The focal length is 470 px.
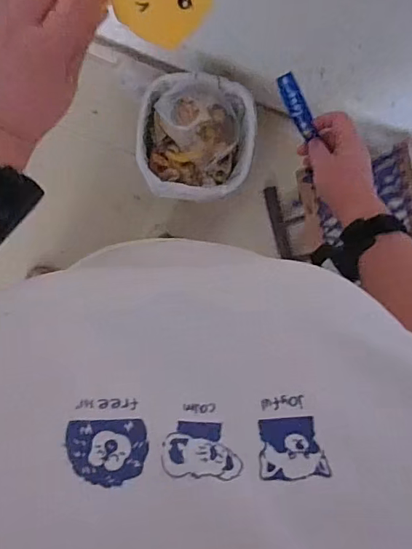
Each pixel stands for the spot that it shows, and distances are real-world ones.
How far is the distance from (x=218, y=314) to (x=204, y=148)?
2.974ft

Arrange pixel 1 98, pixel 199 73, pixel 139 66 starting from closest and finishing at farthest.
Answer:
pixel 1 98, pixel 199 73, pixel 139 66

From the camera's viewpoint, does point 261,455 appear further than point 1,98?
No

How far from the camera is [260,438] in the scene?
0.20 meters

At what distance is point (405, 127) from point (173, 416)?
1.06 meters

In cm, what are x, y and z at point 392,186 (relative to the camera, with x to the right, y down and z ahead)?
(41.4, -19.5, 104.8)

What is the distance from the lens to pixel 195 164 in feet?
3.68

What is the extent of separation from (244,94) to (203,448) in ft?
3.21

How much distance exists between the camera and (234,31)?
3.357 ft

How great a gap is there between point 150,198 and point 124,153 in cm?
13.5

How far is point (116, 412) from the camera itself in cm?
20.1

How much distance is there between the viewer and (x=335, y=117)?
0.54 meters

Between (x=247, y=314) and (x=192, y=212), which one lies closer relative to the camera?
(x=247, y=314)

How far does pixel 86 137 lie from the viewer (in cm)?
123.1

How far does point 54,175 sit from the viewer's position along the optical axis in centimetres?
122.6

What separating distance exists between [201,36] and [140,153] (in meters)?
0.28

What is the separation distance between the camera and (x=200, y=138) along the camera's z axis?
1098 mm

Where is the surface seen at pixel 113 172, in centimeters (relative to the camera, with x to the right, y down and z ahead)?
(-24.8, -27.4, 127.5)

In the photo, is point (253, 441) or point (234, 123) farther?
point (234, 123)

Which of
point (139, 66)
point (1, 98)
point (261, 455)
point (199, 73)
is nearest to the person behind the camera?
point (261, 455)

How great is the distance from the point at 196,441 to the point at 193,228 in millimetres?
1081

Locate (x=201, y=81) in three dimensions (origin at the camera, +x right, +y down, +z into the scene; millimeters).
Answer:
(-9, -423, 1044)

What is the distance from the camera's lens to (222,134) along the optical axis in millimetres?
1099
